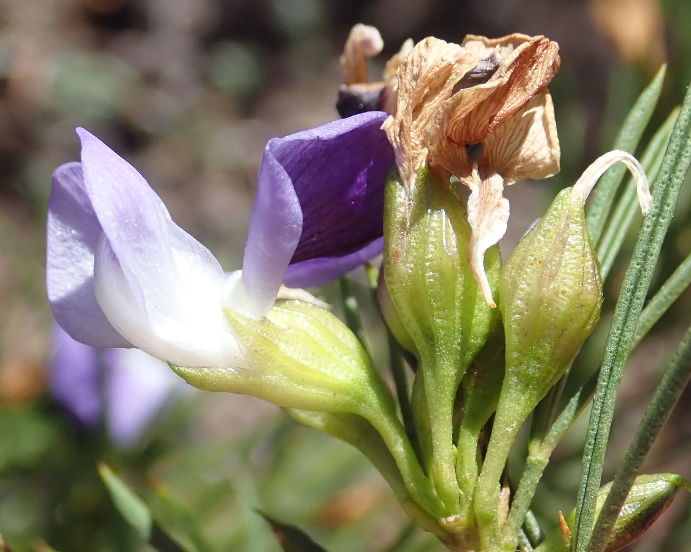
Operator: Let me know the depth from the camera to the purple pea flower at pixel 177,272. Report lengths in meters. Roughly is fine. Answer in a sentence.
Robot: The distance between the lens and the purple pea flower at pixel 177,272 is 0.04 meters.
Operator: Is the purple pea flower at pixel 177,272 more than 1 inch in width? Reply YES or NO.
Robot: NO
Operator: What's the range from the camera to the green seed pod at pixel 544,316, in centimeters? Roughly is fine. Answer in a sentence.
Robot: The green seed pod at pixel 544,316 has a depth from the camera of 4 centimeters.
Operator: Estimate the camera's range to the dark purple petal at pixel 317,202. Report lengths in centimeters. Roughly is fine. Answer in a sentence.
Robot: The camera is separated from the dark purple petal at pixel 317,202 by 4 centimeters.
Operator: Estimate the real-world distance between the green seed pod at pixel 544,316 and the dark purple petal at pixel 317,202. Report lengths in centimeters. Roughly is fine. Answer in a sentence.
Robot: The distance of the green seed pod at pixel 544,316 from the dark purple petal at pixel 317,202 is about 1 centimeter.
